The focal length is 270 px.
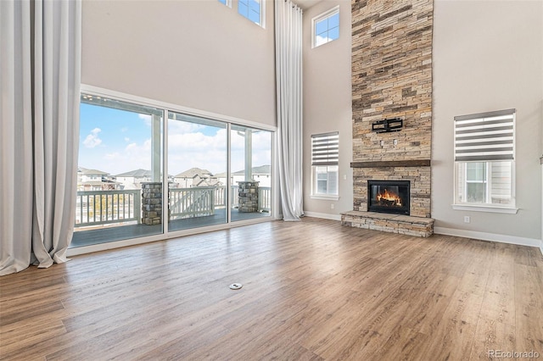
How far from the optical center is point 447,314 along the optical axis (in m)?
2.19

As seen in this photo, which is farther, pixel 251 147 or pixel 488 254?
pixel 251 147

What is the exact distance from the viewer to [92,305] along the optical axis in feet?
7.62

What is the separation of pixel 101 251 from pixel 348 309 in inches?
140

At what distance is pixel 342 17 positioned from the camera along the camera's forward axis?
674 cm

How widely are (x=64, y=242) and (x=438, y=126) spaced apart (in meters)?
6.53

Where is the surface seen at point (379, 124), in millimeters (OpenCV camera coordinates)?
(2405, -1235, 6023)

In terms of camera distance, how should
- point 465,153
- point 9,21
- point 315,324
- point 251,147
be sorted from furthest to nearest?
point 251,147, point 465,153, point 9,21, point 315,324

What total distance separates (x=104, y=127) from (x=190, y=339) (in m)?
3.53

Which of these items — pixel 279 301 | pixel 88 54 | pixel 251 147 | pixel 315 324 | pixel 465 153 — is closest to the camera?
pixel 315 324

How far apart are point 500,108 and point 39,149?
691 centimetres

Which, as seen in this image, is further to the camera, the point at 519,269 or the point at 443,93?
the point at 443,93

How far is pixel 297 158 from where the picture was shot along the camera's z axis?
7199 millimetres

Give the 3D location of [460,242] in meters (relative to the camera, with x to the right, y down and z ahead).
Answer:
(3.21, 1.06, 4.60)

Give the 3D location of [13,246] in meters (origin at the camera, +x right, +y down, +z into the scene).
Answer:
(-3.04, 0.78, 3.20)

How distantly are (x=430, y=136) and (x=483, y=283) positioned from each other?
3354 mm

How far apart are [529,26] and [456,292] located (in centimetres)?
467

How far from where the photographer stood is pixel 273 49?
6.74 metres

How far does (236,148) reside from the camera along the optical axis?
5.99 meters

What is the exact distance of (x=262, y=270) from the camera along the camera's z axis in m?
3.19

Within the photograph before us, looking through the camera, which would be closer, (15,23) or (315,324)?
(315,324)

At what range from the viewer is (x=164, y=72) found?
15.2 ft

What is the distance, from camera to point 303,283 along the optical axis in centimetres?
281
